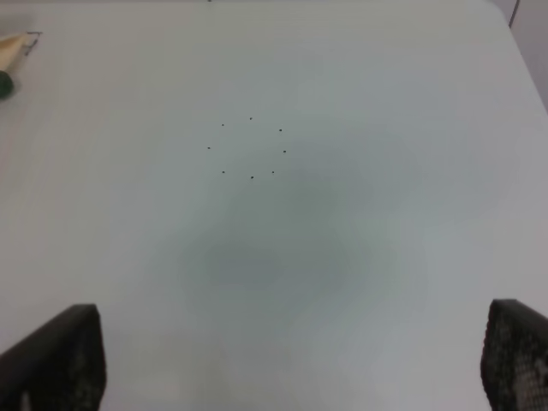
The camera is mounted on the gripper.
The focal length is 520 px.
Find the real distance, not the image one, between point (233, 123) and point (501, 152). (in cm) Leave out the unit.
26.8

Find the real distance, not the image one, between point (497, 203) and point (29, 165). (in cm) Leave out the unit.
43.6

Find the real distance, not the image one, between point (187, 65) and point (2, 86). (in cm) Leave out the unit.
19.8

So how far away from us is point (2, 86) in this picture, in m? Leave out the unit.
0.564

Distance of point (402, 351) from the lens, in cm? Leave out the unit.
37.8

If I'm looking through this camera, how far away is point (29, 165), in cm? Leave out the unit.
50.5

